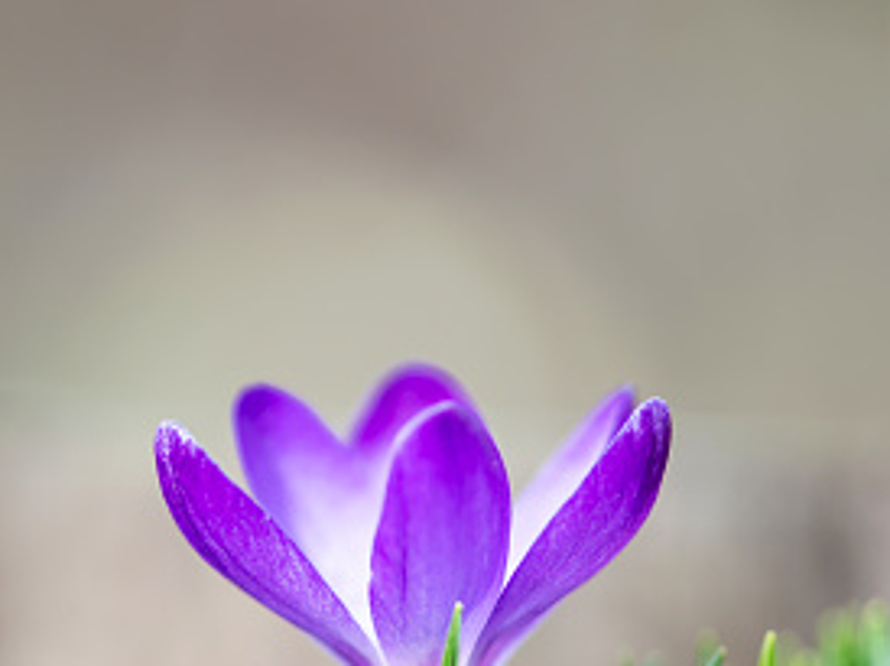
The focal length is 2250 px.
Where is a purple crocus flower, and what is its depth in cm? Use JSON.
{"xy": [410, 531], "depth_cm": 22.6}
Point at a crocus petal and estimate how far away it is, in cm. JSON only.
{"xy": [436, 547], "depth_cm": 22.7}
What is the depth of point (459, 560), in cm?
22.9
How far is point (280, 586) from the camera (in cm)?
23.2
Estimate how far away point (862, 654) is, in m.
0.199
